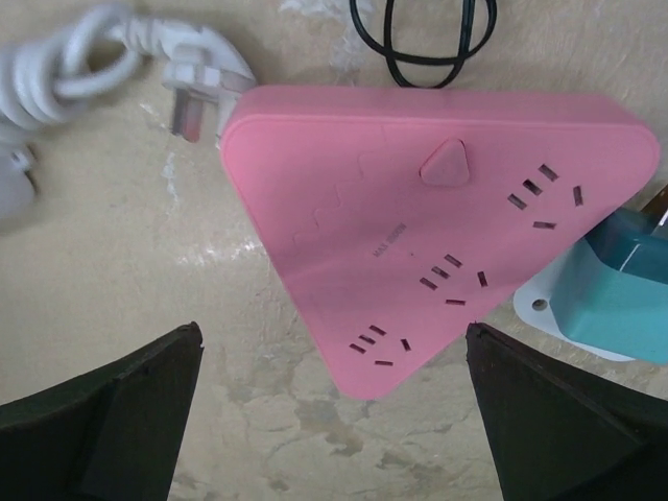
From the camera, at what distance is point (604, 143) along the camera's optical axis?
5.30 inches

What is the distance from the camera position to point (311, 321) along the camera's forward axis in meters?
0.178

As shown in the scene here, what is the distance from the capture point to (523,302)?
0.183m

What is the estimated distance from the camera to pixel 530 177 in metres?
0.142

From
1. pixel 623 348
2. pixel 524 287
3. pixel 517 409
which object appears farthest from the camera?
pixel 524 287

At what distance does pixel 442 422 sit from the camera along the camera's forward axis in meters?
0.243

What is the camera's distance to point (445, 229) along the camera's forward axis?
0.153 metres

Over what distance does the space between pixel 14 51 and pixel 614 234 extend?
0.726 feet

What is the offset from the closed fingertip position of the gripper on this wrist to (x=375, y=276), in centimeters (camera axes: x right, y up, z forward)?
(1.5, 1.9, 1.6)

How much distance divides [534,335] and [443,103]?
12.3 cm

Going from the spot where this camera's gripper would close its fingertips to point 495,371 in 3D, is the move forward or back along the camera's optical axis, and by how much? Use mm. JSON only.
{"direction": "back", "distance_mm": 26}

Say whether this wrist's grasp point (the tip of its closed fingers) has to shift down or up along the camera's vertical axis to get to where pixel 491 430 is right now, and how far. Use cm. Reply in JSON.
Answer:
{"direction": "down", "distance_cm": 2.2}

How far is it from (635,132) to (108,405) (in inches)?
6.10

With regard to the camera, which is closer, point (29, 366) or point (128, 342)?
point (128, 342)

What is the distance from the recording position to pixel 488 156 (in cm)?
13.9

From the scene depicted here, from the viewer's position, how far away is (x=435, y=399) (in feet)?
0.774

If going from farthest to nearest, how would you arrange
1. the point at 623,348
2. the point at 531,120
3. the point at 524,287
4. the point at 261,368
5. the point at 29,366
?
the point at 29,366 > the point at 261,368 > the point at 524,287 > the point at 623,348 > the point at 531,120

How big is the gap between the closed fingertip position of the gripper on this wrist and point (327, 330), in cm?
3.2

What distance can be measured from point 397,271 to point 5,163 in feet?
0.593

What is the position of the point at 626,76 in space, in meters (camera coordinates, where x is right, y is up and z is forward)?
(0.101, 0.060, 0.154)

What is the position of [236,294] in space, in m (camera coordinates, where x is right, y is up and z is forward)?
(-0.049, -0.022, 0.227)

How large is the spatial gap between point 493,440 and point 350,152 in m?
0.093

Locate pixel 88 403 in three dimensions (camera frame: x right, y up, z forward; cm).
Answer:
(-4.4, -2.8, 8.2)

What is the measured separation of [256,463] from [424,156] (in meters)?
0.233

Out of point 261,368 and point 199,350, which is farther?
point 261,368

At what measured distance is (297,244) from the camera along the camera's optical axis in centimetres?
15.6

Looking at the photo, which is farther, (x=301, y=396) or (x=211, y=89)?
(x=301, y=396)
